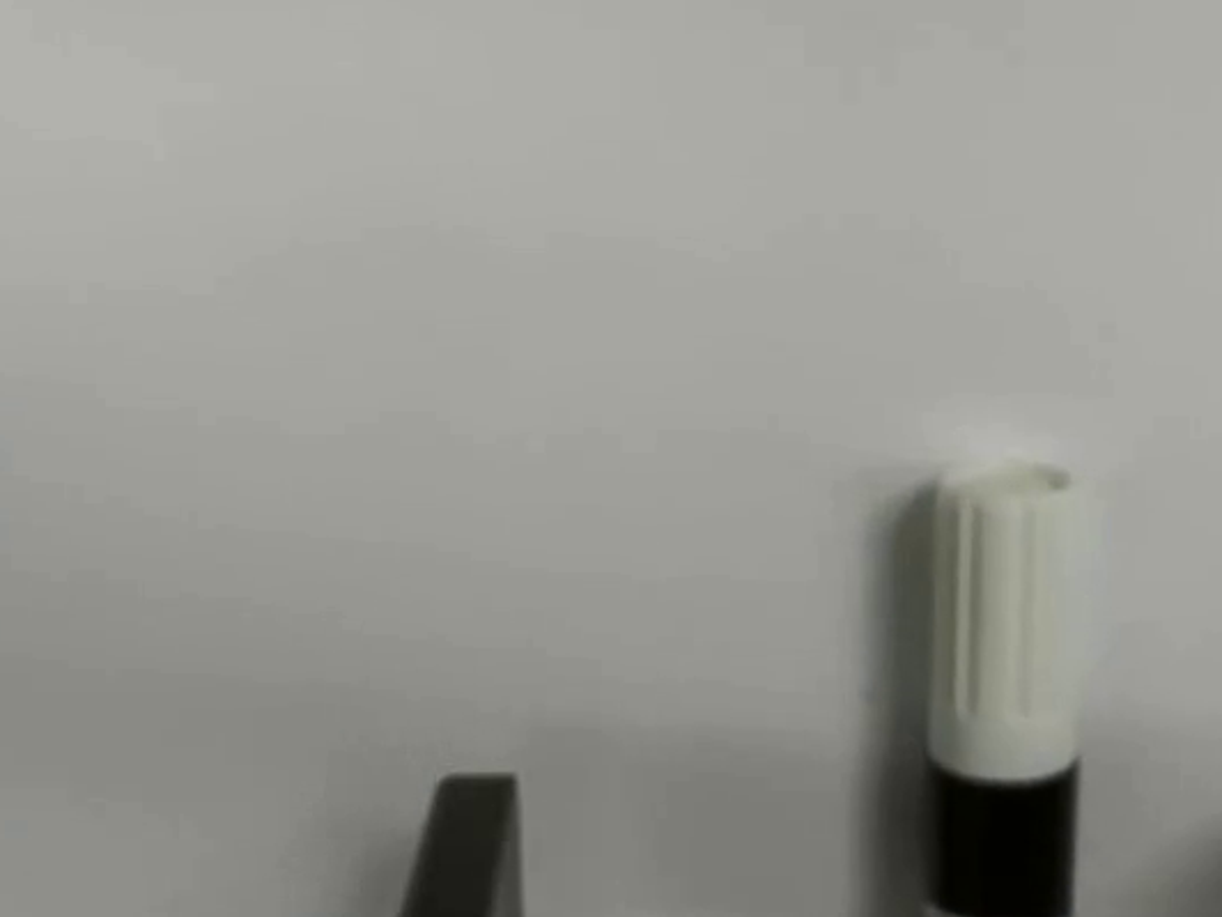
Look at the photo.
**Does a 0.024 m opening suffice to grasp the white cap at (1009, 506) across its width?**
yep

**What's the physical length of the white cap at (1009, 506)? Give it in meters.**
Approximately 0.031 m.

